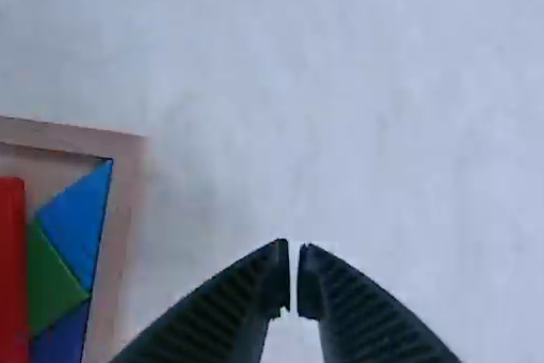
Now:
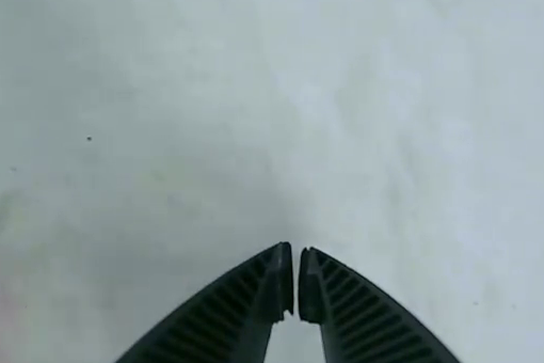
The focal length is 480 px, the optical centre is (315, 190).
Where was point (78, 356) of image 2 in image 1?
[205, 253]
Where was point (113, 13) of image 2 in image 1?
[306, 24]
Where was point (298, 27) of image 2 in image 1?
[413, 50]
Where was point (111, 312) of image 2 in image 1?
[243, 220]
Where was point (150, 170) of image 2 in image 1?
[301, 121]
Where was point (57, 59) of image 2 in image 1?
[263, 43]
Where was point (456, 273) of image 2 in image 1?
[495, 228]
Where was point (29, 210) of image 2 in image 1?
[210, 134]
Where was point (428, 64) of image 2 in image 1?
[488, 85]
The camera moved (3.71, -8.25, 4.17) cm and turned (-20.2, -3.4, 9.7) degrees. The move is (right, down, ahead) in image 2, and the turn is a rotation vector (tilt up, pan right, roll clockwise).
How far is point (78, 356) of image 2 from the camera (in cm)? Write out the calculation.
Match in image 1: (205, 253)
Lens distortion: small
With the camera's turn undone = (205, 253) rotated by (20.2, 3.4, -9.7) degrees = (232, 98)
Shift in y = 98 - 356 = -258 px
Pixels from centre = 98 - 190 = -92 px
Depth = (focal length · move down - pixels from centre · move ahead) / shift = (480 · (-8.25) - (-92) · 4.17) / (-258) = (-3960 - (-383.64)) / (-258) = -3576.36 / (-258) = 13.9 cm
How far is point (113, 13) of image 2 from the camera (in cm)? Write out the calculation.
Match in image 1: (306, 24)
Lens distortion: small
With the camera's turn undone = (306, 24) rotated by (20.2, 3.4, -9.7) degrees = (285, -199)
Shift in y = -199 - 13 = -212 px
Pixels from centre = -199 - 190 = -389 px
Depth = (focal length · move down - pixels from centre · move ahead) / shift = (480 · (-8.25) - (-389) · 4.17) / (-212) = (-3960 - (-1622.13)) / (-212) = -2337.87 / (-212) = 11.0 cm
